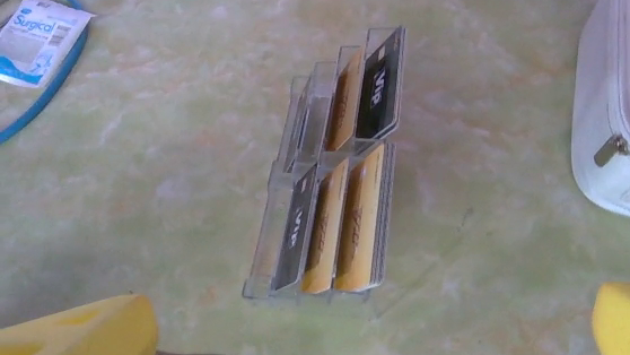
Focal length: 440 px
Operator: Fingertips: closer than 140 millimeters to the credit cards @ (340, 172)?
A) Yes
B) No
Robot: B
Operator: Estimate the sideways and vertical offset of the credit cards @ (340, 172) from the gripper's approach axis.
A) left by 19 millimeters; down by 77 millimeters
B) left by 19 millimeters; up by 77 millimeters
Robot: A
